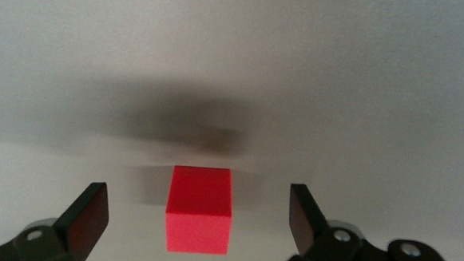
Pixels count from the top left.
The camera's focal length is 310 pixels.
width of the red cube in scene: 1.4 inches
depth reading for the red cube: 6.5 inches
